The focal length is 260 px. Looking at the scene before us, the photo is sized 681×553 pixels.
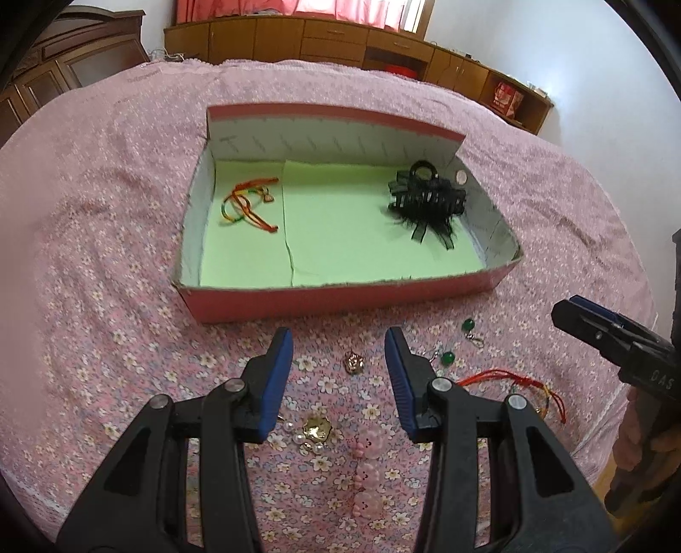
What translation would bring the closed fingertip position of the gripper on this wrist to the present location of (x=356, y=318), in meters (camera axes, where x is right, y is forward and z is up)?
(0.015, 0.055, 0.001)

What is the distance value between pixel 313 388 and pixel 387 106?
51.5 centimetres

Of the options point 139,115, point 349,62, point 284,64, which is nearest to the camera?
point 139,115

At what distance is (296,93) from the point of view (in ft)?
1.360

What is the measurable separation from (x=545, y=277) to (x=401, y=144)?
233 millimetres

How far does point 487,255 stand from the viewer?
247 mm

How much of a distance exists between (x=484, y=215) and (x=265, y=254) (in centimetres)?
22.9

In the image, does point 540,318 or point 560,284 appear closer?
point 540,318

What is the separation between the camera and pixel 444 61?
158.1 cm

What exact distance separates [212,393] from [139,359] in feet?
0.363

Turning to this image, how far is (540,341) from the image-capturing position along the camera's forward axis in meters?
0.194

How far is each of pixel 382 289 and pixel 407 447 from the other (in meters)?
0.106

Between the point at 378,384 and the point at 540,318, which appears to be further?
the point at 540,318

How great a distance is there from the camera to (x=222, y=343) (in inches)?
6.20

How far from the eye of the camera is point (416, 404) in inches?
2.71

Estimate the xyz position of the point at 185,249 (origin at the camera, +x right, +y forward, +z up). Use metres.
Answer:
(-0.095, 0.145, 0.014)

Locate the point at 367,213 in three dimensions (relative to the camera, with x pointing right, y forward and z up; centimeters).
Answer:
(3.0, 24.9, 5.7)

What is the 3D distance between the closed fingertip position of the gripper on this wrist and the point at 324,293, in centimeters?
2.9

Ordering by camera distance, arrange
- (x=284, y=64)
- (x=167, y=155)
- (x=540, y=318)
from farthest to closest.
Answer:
(x=284, y=64) > (x=167, y=155) > (x=540, y=318)

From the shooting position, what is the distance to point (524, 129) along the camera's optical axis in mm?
1487

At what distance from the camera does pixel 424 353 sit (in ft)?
0.571

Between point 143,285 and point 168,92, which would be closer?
point 143,285

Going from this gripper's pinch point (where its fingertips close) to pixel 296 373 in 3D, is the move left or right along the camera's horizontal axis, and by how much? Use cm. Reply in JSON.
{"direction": "left", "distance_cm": 2.5}

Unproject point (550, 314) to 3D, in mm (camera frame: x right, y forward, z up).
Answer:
(236, 214, -47)

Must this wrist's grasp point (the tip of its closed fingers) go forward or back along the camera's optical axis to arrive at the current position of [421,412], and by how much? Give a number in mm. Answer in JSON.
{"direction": "back", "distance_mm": 64}

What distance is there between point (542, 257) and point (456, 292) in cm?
18.3

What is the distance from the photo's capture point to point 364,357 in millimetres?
169
